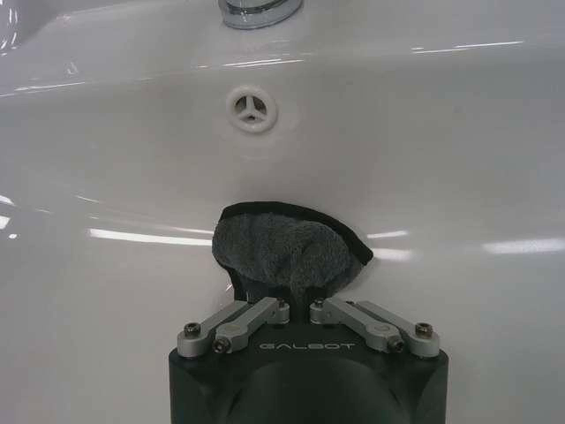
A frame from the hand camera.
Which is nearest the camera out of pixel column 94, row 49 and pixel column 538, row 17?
pixel column 538, row 17
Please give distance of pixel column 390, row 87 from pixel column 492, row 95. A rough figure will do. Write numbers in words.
five centimetres
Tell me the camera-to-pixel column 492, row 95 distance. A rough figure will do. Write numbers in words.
sixteen centimetres
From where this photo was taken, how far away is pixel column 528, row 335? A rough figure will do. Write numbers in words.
seventeen centimetres
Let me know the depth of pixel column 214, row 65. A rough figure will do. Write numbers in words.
nineteen centimetres
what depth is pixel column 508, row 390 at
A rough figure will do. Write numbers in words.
seventeen centimetres
